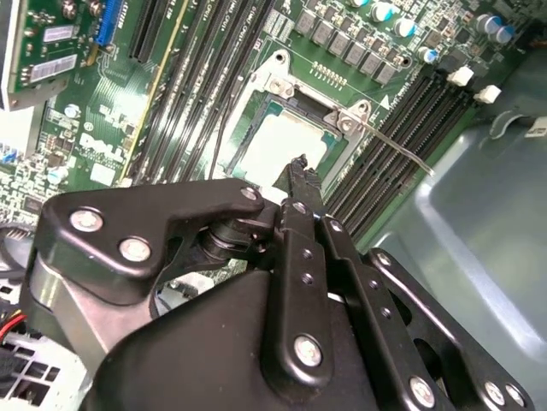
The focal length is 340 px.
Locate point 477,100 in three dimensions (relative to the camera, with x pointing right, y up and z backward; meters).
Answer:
(0.112, 0.057, -0.184)

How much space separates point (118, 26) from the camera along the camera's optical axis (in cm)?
17.5

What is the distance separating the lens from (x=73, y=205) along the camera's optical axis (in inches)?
2.77

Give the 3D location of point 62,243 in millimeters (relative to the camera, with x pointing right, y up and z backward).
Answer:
(-39, -7, -63)

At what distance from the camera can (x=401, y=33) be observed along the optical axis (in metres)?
0.171

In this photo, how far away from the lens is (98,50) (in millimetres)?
180

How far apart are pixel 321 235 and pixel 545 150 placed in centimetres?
12.4

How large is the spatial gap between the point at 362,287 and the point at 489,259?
10.6 cm

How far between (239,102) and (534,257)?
6.39 inches

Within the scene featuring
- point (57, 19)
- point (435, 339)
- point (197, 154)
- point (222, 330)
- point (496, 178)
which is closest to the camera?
point (222, 330)

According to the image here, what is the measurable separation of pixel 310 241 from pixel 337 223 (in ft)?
0.107

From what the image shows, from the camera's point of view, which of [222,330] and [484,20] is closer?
[222,330]

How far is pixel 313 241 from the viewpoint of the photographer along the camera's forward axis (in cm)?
10.3

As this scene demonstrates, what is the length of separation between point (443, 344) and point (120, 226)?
93 millimetres

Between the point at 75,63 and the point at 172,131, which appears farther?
the point at 172,131

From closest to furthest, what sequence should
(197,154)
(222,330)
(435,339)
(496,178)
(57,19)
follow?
(222,330), (435,339), (57,19), (496,178), (197,154)

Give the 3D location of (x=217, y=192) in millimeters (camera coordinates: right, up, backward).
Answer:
(-17, 4, -105)

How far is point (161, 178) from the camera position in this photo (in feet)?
0.707

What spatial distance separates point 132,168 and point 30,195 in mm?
79

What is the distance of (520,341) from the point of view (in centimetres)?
13.1

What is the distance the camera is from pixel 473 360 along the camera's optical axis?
0.291ft

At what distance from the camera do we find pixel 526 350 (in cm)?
12.8

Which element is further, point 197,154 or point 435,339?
point 197,154
